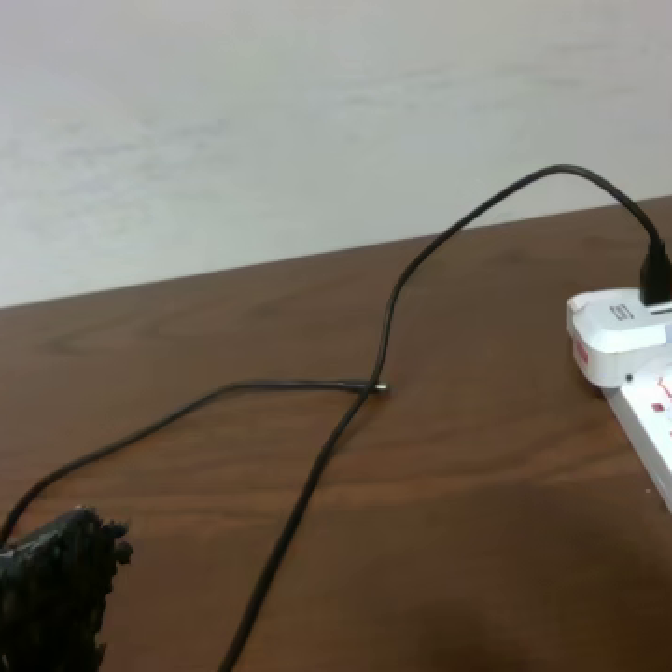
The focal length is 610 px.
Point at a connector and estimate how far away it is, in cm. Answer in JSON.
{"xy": [656, 277], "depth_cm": 32.7}
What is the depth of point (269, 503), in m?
0.338
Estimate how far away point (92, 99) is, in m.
0.531
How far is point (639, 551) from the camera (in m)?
0.273
